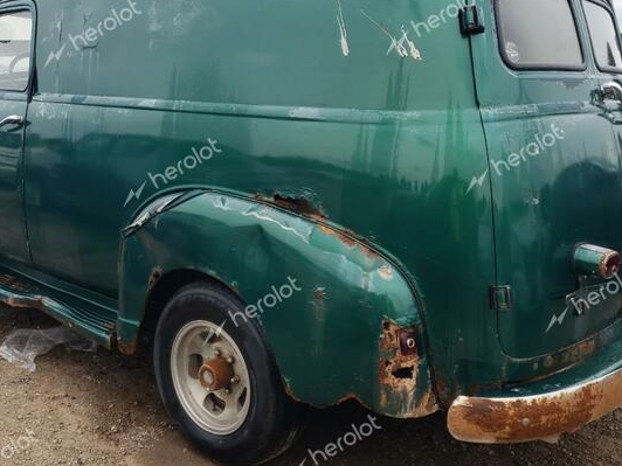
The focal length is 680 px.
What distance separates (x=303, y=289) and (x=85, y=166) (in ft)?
4.46

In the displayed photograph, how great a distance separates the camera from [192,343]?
108 inches

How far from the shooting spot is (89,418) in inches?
118

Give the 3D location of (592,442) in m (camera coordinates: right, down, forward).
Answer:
(1.20, 0.90, 3.02)

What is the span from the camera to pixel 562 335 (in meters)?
2.42

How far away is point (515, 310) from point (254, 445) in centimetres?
106

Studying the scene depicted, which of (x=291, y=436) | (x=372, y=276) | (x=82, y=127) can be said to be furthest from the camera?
(x=82, y=127)

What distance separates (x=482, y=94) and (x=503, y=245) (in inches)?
19.3

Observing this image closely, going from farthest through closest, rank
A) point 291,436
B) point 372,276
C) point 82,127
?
point 82,127, point 291,436, point 372,276

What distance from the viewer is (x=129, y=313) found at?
281 cm

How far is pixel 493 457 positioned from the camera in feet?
9.47

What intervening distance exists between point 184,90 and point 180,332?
979mm

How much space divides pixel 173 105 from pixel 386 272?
1167mm

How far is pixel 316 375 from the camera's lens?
7.43ft

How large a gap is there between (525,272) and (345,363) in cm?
65

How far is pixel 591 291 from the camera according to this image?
2506 millimetres

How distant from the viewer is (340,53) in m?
2.32

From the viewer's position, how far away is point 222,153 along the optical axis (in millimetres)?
2547

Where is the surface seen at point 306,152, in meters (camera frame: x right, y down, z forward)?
(-0.02, -0.28, 2.34)

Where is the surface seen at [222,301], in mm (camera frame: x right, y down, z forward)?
(-327, 255, 2487)

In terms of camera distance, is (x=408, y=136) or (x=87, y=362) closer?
(x=408, y=136)

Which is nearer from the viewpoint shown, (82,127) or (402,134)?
(402,134)

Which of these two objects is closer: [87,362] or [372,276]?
[372,276]
